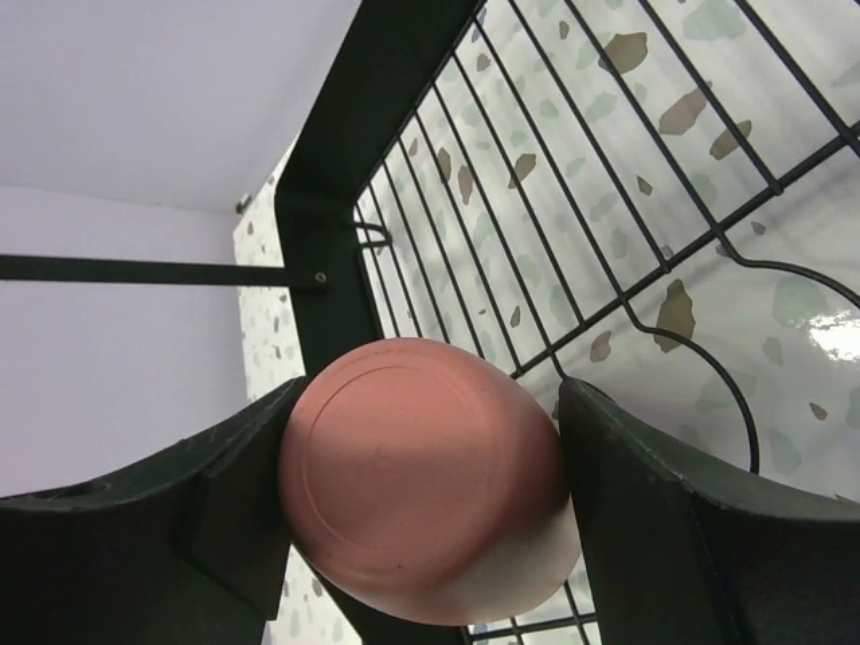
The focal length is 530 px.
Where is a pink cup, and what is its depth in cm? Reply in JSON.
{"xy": [425, 496], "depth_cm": 10.1}
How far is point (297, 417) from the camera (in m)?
0.12
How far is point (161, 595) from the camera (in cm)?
6.9
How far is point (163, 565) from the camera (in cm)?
6.9
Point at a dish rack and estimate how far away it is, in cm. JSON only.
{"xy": [500, 191], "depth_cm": 25.2}
